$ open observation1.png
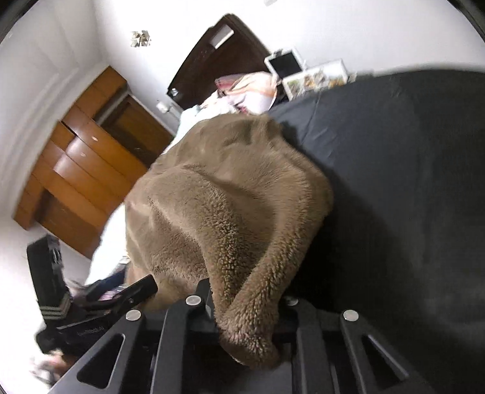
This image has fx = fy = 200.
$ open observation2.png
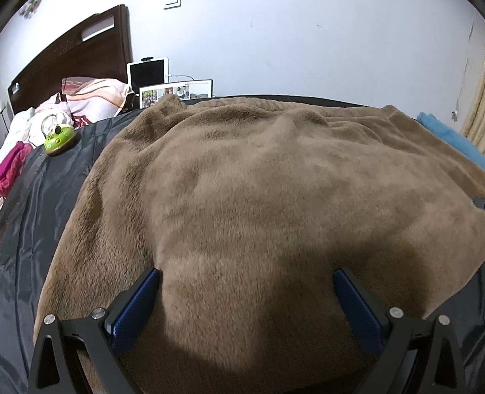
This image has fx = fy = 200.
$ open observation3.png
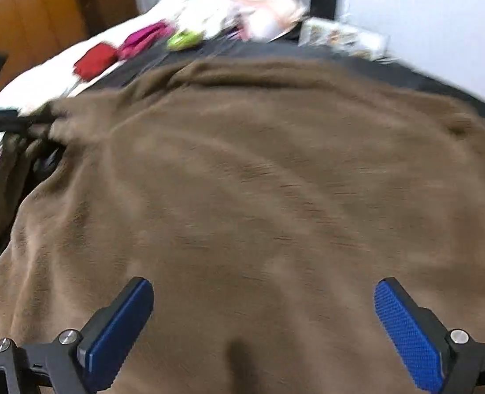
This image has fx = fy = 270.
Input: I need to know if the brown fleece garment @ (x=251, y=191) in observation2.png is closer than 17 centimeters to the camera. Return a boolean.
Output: true
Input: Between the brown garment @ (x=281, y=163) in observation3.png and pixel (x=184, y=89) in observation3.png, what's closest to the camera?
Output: brown garment @ (x=281, y=163) in observation3.png
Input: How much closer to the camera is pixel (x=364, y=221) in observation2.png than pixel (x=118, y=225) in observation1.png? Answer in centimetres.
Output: 145.0
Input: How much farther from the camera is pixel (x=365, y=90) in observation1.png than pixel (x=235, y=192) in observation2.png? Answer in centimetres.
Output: 11.4
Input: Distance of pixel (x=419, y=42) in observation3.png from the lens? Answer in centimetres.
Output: 69.1
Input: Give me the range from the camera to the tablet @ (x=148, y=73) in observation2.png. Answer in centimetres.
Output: 67.9
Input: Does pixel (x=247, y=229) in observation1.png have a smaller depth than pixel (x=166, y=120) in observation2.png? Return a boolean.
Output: true
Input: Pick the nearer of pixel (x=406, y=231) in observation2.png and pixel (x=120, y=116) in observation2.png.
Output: pixel (x=406, y=231) in observation2.png
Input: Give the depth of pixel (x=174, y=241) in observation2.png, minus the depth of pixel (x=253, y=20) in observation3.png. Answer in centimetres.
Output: -90.0
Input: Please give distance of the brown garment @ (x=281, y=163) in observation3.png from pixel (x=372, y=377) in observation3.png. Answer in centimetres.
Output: 17.8
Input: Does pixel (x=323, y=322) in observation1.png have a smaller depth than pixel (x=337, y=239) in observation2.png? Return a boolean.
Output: true
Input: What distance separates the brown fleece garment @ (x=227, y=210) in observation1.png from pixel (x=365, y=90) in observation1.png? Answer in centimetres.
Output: 29.0
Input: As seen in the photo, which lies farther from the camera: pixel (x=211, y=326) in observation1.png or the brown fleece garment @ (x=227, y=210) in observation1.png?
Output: brown fleece garment @ (x=227, y=210) in observation1.png
